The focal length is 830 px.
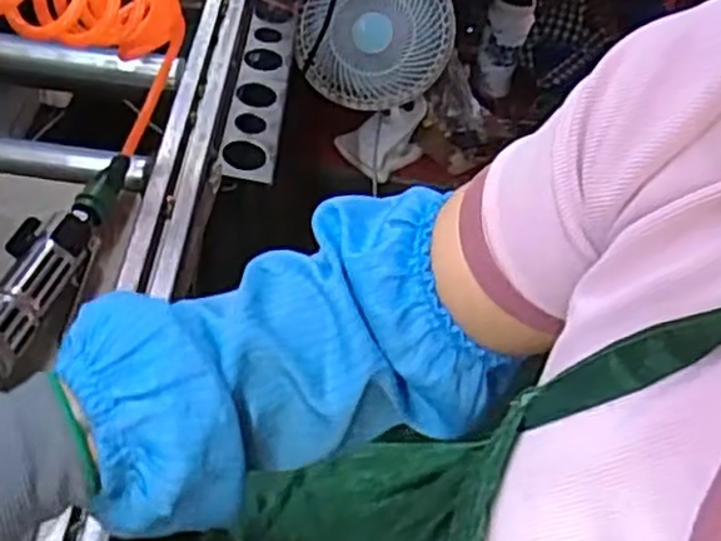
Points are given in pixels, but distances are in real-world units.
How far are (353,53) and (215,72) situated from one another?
1.088 feet

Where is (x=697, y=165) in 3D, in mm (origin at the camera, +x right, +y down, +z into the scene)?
(99, -32, 258)

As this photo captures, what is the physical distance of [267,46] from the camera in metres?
0.833

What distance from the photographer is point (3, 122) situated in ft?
3.118

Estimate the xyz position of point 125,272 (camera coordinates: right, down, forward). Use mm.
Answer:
(-169, 1, 585)

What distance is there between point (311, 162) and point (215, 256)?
19.3 centimetres

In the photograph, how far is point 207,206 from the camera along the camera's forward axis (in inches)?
26.46

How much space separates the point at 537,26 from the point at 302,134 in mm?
475

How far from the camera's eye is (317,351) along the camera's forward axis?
388 millimetres

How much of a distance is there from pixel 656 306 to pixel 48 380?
25.1 cm

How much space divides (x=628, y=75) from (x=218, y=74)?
519 mm

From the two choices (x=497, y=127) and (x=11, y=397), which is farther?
(x=497, y=127)

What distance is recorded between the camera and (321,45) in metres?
1.049

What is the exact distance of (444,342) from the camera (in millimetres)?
386

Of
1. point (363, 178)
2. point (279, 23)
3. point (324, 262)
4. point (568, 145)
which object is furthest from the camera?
point (363, 178)

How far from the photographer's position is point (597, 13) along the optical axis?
1.386 m

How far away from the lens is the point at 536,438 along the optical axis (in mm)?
300

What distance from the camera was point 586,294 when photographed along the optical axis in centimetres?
29.2

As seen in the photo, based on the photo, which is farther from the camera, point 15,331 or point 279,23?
point 279,23

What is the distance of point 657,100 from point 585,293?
6.8 cm

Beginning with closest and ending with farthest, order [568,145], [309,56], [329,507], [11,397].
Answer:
1. [568,145]
2. [11,397]
3. [329,507]
4. [309,56]

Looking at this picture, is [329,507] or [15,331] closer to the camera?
[15,331]

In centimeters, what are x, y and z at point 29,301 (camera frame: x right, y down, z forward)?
(-20.8, 1.9, 50.7)
